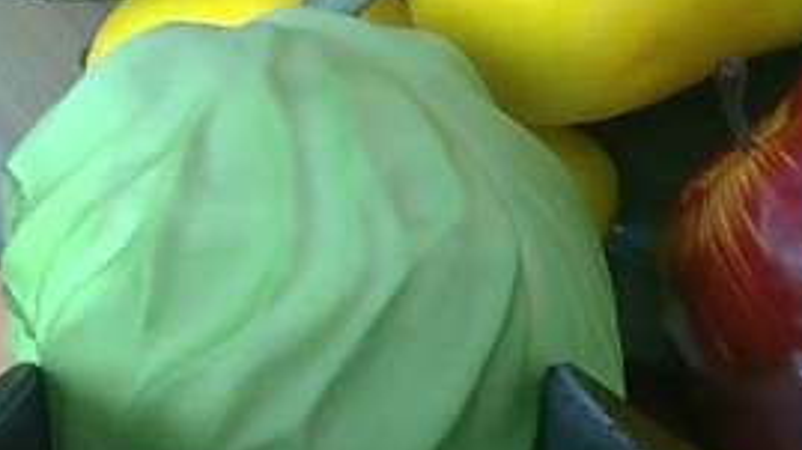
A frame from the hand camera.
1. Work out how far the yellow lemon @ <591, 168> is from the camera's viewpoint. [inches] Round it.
8
